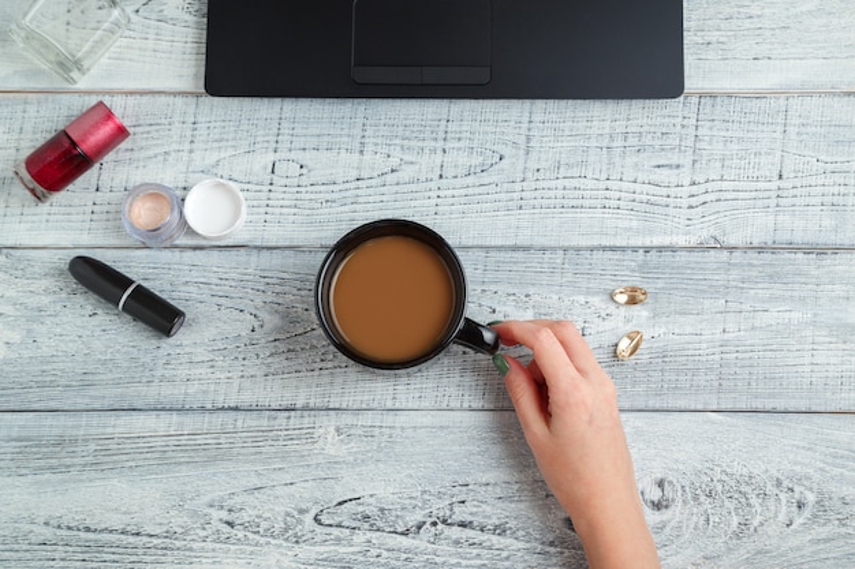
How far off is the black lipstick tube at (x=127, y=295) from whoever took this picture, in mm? 805 mm
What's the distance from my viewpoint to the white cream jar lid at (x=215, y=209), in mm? 825 mm
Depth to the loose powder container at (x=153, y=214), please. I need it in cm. 81.9 cm
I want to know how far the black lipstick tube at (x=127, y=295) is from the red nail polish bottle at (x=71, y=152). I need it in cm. 9.5 cm
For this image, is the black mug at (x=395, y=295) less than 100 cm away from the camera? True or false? true
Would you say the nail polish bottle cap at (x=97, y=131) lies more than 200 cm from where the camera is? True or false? false
